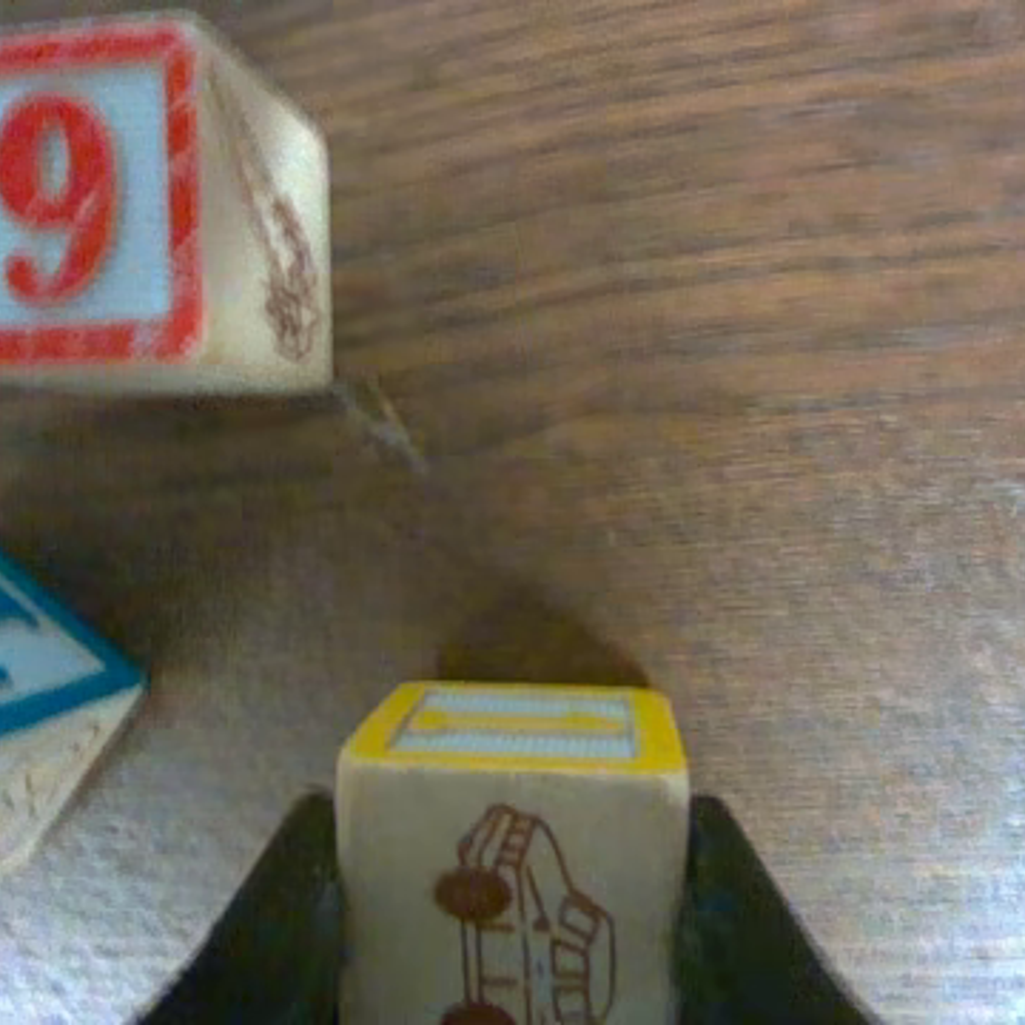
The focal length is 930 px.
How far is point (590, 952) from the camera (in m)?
0.08
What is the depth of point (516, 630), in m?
0.11
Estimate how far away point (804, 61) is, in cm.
10.2
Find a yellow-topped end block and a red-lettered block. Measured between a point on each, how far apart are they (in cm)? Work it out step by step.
Yellow-topped end block: at (511, 781), depth ≈ 7.9 cm
Red-lettered block: at (112, 166), depth ≈ 8.2 cm
Difference across the image ≈ 6.4 cm
Depth difference = 8.2 - 7.9 = 0.3 cm
Straight-line distance = sqrt(difference across the image^2 + depth difference^2) = sqrt(6.4^2 + 0.3^2) = 6.4 cm
